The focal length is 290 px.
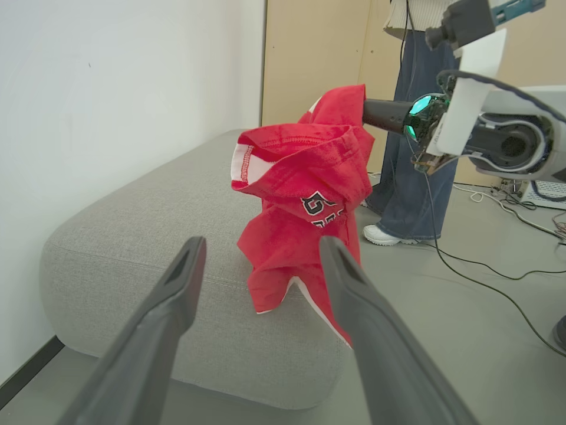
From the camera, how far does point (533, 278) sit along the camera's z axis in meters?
1.04

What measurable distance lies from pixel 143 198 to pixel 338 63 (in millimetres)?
1526

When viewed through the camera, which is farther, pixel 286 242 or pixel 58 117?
pixel 58 117

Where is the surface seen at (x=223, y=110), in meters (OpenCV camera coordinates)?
(-0.261, -0.447, 1.255)

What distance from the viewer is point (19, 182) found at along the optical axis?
1.571 ft

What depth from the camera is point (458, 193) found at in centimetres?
178.4

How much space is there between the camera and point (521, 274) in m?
1.06

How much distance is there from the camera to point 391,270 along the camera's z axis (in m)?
1.04

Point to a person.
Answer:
(410,147)

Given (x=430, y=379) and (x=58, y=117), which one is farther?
(x=58, y=117)

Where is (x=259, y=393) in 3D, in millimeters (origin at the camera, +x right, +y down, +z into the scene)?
(-37, 284, 458)

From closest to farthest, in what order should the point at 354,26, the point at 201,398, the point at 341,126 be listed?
the point at 341,126 → the point at 201,398 → the point at 354,26

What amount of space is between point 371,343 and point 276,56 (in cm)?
190.4

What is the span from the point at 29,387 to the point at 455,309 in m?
1.08

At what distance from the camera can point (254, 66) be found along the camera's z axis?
5.063 feet

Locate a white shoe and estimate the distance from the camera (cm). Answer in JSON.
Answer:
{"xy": [384, 234], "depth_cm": 113.3}

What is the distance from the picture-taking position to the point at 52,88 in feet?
1.64

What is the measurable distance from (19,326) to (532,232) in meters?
1.87

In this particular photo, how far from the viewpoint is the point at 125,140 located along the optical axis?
0.72m

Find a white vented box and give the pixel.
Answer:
(552,191)

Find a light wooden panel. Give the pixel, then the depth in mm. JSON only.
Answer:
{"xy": [316, 54], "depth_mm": 1679}
